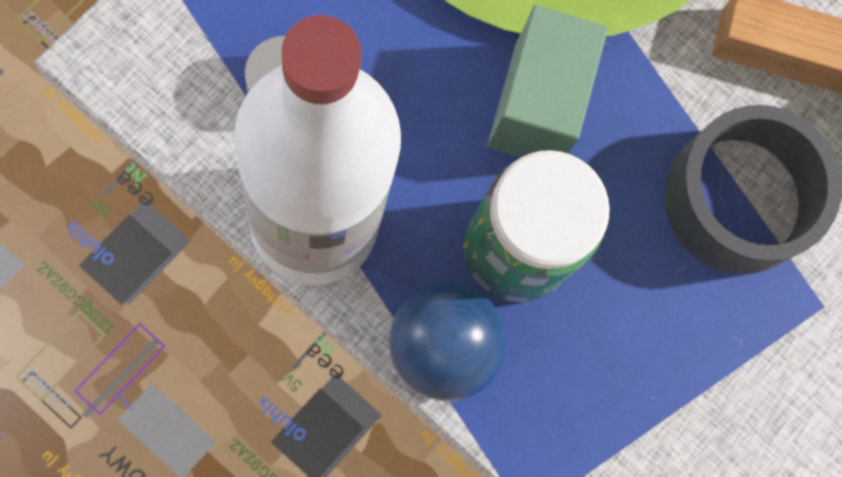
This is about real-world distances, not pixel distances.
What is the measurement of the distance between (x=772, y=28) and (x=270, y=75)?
349 mm

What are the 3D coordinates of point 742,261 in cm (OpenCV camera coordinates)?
(18.7, 1.4, 77.7)

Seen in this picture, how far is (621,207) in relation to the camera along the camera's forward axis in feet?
2.66

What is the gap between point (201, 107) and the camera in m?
0.80

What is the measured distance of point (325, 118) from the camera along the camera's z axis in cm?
53.3

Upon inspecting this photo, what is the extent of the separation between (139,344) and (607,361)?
2.321 feet

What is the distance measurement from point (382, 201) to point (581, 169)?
0.365ft

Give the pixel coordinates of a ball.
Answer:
(447, 342)

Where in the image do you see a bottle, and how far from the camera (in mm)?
(316, 155), 567 mm

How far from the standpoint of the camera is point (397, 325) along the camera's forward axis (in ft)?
2.42

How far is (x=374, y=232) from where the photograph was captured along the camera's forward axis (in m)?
0.73

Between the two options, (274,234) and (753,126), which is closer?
(274,234)

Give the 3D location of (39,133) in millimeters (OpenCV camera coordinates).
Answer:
(-404, -111, 1409)

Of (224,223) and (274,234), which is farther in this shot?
(224,223)

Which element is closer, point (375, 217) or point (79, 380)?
point (375, 217)

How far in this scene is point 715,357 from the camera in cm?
79.9

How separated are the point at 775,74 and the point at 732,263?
0.13 meters

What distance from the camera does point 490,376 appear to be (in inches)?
28.99

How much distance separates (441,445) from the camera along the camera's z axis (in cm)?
138.0
